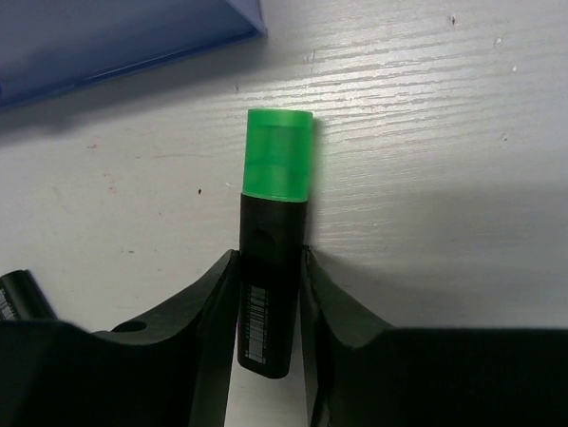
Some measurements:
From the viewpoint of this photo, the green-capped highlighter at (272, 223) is 13.4 cm away.
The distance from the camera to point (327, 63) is 13.8 cm.
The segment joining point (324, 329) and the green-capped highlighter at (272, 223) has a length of 6.3 cm.
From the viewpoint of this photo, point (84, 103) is 17.3 cm away.
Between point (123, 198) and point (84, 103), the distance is 4.8 cm.
